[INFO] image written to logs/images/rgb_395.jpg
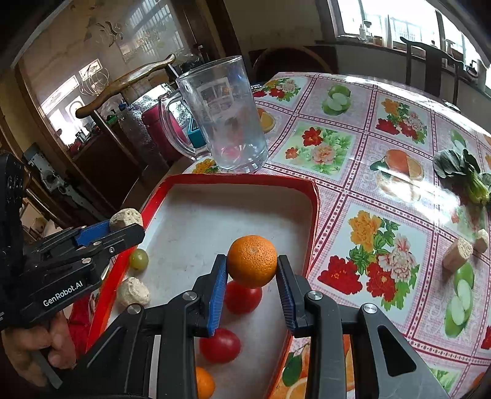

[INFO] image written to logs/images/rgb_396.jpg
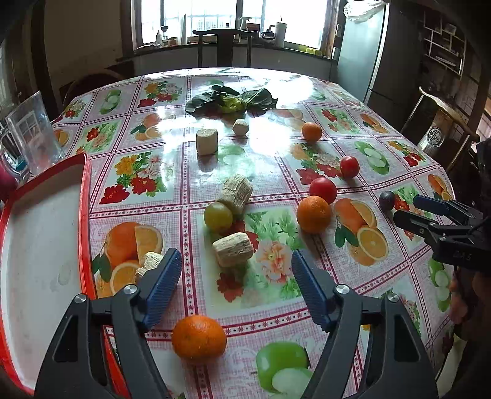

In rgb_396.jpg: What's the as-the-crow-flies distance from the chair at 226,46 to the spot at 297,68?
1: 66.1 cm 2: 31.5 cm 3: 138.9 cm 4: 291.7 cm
1

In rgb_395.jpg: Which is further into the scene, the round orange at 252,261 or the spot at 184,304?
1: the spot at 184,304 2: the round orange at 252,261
2

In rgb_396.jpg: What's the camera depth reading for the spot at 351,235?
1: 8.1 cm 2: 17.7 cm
2

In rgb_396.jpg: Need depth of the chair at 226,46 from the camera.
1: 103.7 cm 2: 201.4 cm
1

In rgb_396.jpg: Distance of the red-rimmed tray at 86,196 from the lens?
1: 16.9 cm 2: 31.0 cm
1

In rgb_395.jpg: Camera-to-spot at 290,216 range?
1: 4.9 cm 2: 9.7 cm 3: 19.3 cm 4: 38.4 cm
3

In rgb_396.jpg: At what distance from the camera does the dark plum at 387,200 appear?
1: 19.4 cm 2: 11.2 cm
1

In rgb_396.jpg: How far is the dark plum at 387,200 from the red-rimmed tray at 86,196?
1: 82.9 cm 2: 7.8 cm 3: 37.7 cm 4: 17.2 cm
3

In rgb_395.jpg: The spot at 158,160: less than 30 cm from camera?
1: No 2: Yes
1

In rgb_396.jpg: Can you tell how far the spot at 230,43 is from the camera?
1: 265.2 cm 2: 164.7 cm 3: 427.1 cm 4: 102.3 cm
4

